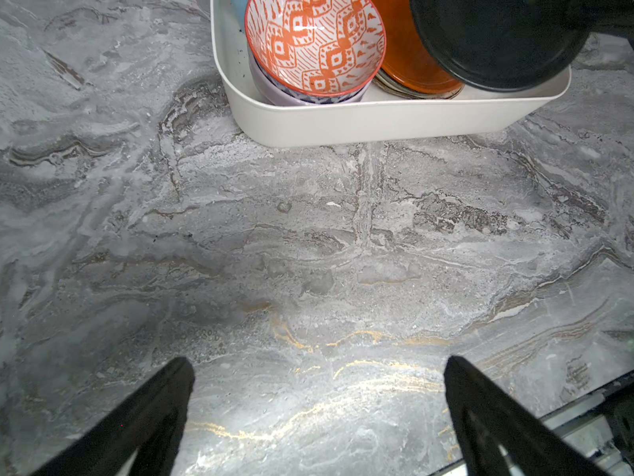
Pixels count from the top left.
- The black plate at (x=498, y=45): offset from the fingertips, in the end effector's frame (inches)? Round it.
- Right: 6 in, up: 4 in, forward: 8 in.
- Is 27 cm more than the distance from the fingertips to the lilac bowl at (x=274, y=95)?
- Yes.
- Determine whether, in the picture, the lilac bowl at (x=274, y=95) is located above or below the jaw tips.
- Above.
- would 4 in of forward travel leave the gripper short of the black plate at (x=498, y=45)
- Yes.
